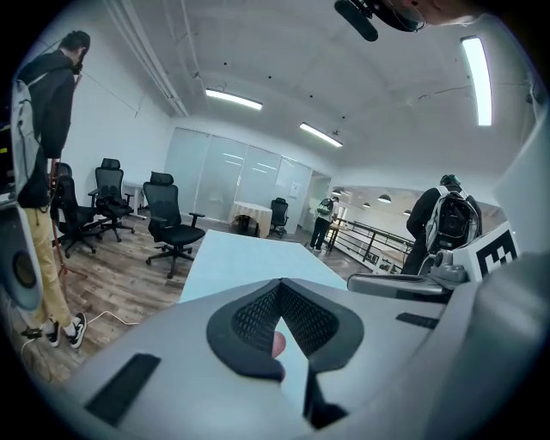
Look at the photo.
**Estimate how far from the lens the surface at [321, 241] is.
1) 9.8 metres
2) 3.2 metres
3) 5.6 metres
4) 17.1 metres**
2

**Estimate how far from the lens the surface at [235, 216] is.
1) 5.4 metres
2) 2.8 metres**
2

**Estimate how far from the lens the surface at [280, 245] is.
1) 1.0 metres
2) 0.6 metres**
1

